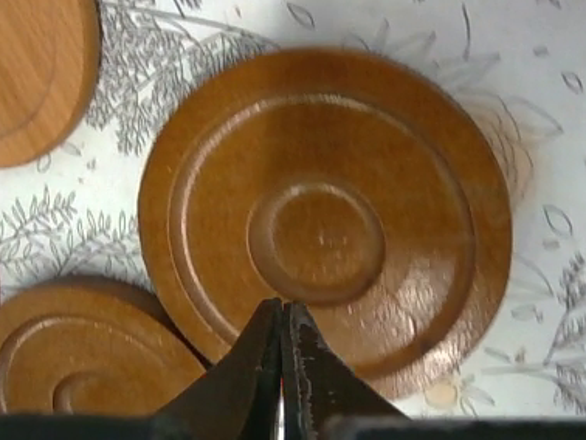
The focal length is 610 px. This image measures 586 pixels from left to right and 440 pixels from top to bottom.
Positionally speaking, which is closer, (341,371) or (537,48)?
(341,371)

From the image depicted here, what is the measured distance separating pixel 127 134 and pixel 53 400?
0.108 meters

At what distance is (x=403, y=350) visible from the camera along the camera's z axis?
17.9cm

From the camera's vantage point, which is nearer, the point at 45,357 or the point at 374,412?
the point at 374,412

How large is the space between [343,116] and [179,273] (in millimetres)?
70

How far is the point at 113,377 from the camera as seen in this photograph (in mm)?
211

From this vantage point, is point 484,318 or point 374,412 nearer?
point 374,412

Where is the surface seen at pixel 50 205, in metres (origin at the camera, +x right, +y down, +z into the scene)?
(-0.083, -0.005, 0.206)

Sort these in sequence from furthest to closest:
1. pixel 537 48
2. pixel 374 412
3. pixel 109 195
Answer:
pixel 109 195 > pixel 537 48 > pixel 374 412

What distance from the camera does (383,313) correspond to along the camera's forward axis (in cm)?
17.7

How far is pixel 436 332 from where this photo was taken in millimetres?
173

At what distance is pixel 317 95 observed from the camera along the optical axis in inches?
6.39

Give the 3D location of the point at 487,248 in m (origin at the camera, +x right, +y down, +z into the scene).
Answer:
(0.051, 0.008, 0.161)

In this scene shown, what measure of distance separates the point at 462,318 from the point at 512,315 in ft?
0.058

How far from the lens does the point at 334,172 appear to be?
0.167 m

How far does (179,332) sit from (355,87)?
9.7 cm

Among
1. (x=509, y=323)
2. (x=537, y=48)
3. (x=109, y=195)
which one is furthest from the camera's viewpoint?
(x=109, y=195)

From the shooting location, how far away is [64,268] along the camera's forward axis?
213mm

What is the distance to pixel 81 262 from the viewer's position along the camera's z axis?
8.28 inches

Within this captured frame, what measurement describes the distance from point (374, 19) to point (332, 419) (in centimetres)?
11.6

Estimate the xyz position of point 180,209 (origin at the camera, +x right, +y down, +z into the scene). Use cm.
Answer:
(-3.4, -0.3, 18.1)

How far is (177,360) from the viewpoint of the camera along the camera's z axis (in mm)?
197

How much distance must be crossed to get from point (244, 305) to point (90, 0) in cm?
10.1
